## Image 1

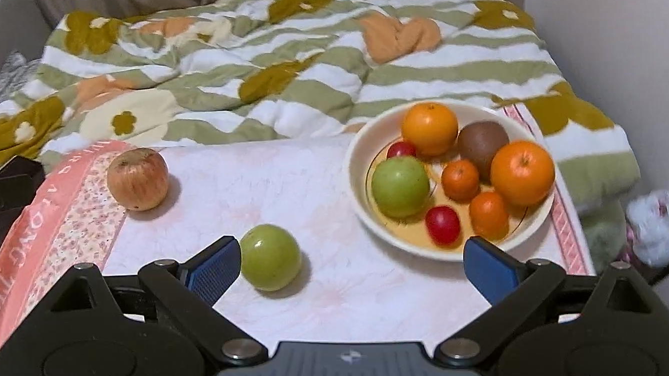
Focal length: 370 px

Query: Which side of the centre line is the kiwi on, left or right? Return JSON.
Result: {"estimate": "right"}
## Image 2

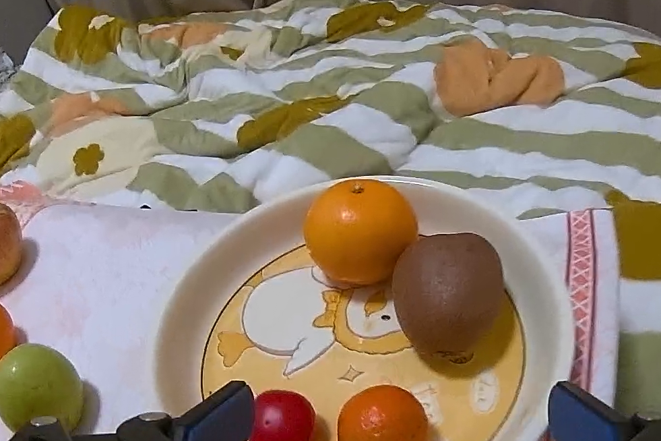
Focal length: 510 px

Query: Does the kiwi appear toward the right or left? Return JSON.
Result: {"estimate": "right"}
